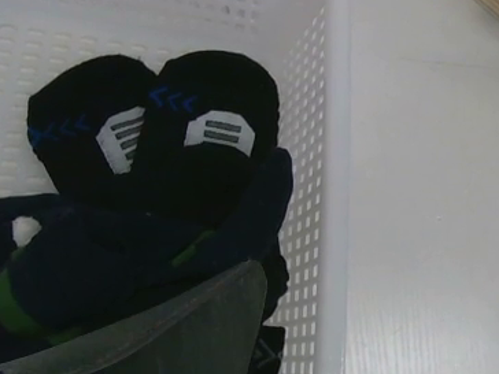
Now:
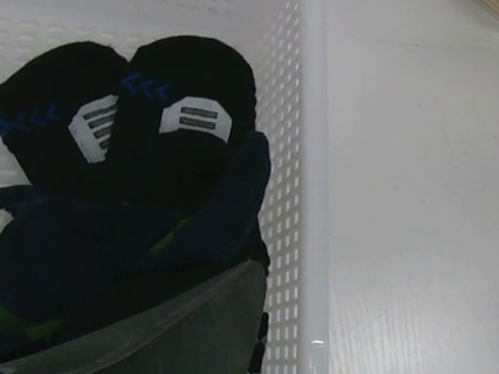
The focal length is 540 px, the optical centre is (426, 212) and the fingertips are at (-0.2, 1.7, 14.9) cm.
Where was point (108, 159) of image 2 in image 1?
[134, 170]
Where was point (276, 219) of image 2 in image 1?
[295, 235]
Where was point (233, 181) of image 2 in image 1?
[256, 196]
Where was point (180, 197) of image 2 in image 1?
[202, 210]
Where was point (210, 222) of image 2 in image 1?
[231, 236]
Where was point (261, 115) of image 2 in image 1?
[283, 130]
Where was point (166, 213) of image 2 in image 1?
[188, 225]
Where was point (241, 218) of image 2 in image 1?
[263, 233]
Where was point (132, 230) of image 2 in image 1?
[154, 242]
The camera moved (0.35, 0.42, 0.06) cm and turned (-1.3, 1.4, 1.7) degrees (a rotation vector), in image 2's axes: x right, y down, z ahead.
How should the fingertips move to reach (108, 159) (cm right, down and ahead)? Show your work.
Same point in image 1: (134, 170)
Lens distortion: small
Corrected for the turn = (134, 170) rotated by (1.3, -1.4, -1.7) degrees = (115, 166)
Parallax in x = 115 - 108 = 7 px, too small to triangulate
Estimated depth: about 32.6 cm
Right of the camera: about -19.4 cm
Down from the camera: about -3.3 cm
From the fingertips = (right, down, depth) - fingertips = (-19.4, -3.3, 32.6) - (-0.2, 1.7, 14.9) = (-19.2, -5.0, 17.7) cm
Between the fingers? no
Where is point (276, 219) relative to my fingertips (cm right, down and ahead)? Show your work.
Same point in image 1: (295, 235)
Lens distortion: small
Corrected for the turn = (295, 235) rotated by (1.3, -1.4, -1.7) degrees = (282, 227)
Parallax in y = 227 - 219 = 8 px, too small to triangulate
Estimated depth: about 31.5 cm
Right of the camera = (x - centre x) * depth / focal length = (276 - 426) * 31.5 / 540 = -8.8 cm
Down from the camera = (y - centre y) * depth / focal length = (219 - 212) * 31.5 / 540 = 0.4 cm
From the fingertips = (right, down, depth) - fingertips = (-8.8, 0.4, 31.5) - (-0.2, 1.7, 14.9) = (-8.6, -1.3, 16.6) cm
Between the fingers? no
